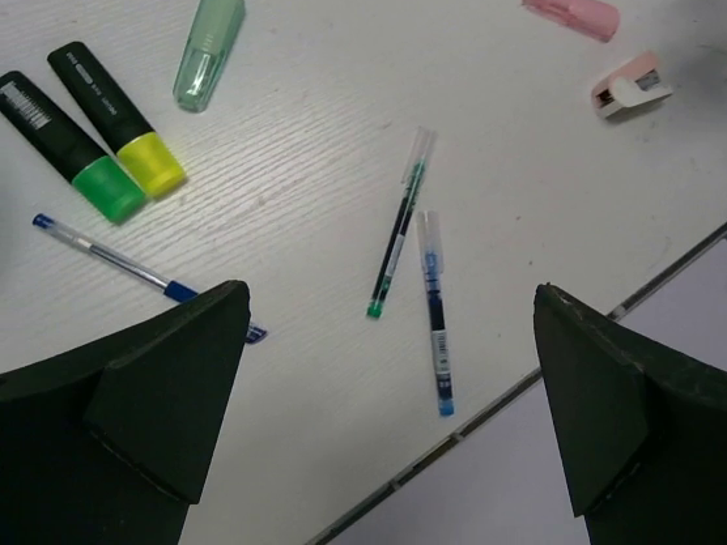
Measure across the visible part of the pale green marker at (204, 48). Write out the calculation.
Real size ≈ 2.6 cm
Endpoints: (187, 43), (228, 56)
Apparent size = √((228 - 187)² + (56 - 43)²) = 43 px
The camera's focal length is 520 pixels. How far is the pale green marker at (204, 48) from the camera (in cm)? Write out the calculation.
Distance = focal length · real size / apparent size = 520 · 2.6 / 43 = 31.4 cm
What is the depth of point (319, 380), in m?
0.333
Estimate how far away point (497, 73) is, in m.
0.400
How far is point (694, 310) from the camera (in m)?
0.420
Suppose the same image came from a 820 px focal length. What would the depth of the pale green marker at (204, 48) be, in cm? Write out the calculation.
Distance = focal length · real size / apparent size = 820 · 2.6 / 43 = 49.6 cm
